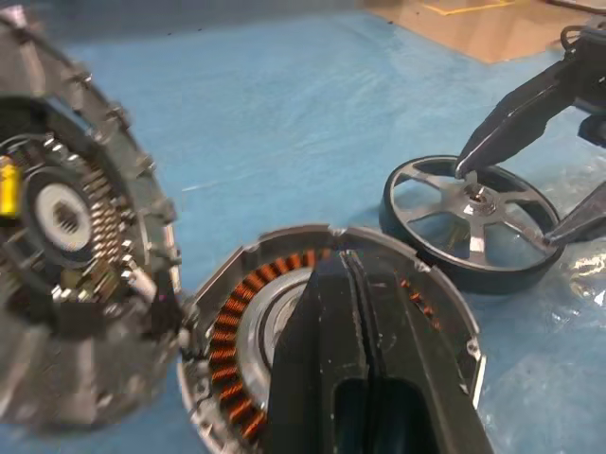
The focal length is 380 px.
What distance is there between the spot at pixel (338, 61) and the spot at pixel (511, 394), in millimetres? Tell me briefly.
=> Straight line: 320 mm.
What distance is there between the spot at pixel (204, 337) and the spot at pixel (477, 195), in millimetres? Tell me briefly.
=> Straight line: 138 mm.
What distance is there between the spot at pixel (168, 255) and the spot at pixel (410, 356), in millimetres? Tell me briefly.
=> Straight line: 87 mm.
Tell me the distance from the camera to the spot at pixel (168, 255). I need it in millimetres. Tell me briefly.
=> 121 mm.
